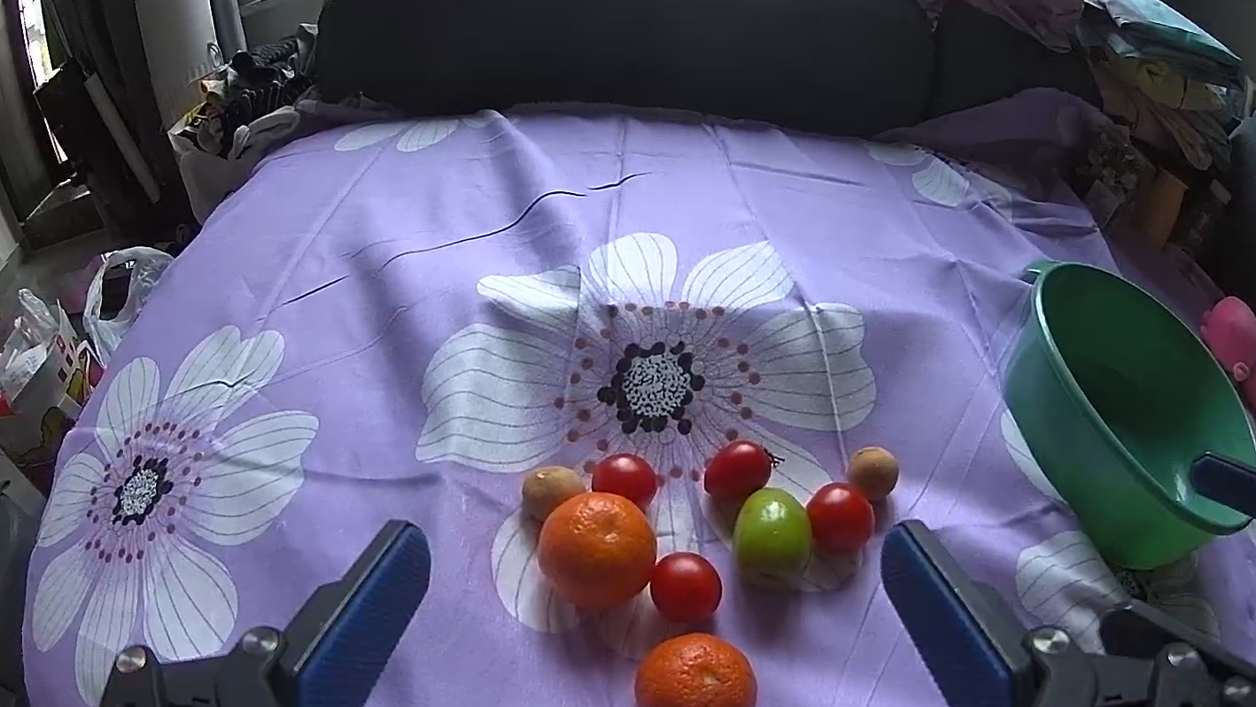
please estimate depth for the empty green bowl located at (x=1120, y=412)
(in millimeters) The depth is 288 mm.
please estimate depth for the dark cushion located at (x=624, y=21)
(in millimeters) The depth is 494 mm.
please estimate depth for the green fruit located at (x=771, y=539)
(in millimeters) The depth is 202 mm.
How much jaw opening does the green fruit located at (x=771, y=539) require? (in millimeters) That'd be about 31 mm.
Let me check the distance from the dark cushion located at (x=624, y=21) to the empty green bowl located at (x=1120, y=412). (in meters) Just about 0.586 m.
